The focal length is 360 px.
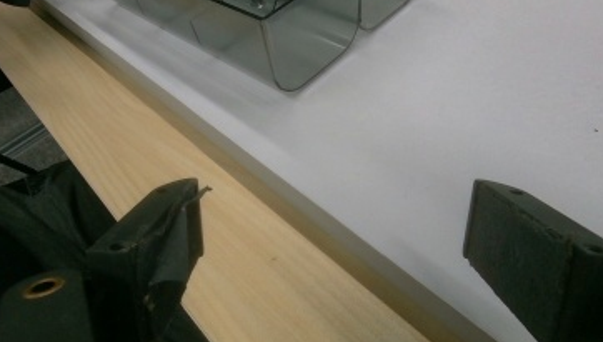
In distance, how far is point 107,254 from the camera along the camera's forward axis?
61mm

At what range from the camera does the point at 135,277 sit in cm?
6.3

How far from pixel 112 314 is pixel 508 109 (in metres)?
0.159

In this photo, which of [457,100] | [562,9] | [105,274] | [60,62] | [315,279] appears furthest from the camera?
[60,62]

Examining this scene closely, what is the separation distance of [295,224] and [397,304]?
0.049 metres

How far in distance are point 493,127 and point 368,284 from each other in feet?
0.269

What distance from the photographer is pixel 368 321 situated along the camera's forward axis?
120mm

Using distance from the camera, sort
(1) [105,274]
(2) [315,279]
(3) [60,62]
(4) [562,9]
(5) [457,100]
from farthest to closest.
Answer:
(3) [60,62] > (4) [562,9] > (5) [457,100] > (2) [315,279] > (1) [105,274]

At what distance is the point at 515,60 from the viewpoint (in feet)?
0.558

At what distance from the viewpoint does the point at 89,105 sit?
0.747ft

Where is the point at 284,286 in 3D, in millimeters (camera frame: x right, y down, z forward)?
(-6, 42, 132)

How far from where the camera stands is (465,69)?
17.1 centimetres

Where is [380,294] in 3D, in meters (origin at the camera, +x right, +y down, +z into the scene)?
(0.027, 0.043, 0.125)

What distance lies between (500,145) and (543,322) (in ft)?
0.293

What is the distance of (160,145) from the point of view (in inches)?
7.57

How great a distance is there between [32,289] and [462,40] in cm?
19.7

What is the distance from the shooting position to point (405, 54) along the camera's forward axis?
18.4cm

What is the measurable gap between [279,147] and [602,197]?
4.63 inches

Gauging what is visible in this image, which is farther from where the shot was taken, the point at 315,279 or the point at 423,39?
the point at 423,39

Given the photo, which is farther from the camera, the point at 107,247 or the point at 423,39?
the point at 423,39

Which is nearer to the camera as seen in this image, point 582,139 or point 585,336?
point 585,336

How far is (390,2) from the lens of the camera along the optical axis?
7.72 inches

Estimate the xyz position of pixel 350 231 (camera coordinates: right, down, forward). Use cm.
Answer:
(1.7, 2.1, 12.5)
